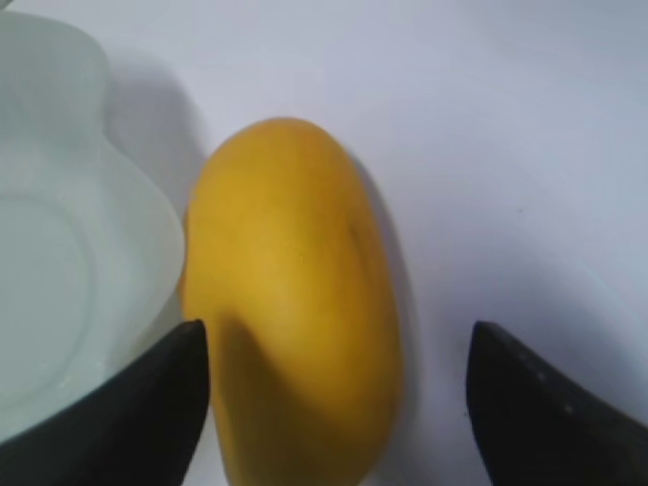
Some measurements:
sensor-to-mango @ (295, 305) distance	0.129 meters
the surface at (167, 462) range from camera	0.096 meters
farther target (the surface at (632, 19), the surface at (372, 308))	the surface at (632, 19)
straight-line distance the mango @ (295, 305) to the surface at (422, 325)	0.064 meters
measured distance the surface at (632, 19) to the surface at (72, 450)	0.211 meters
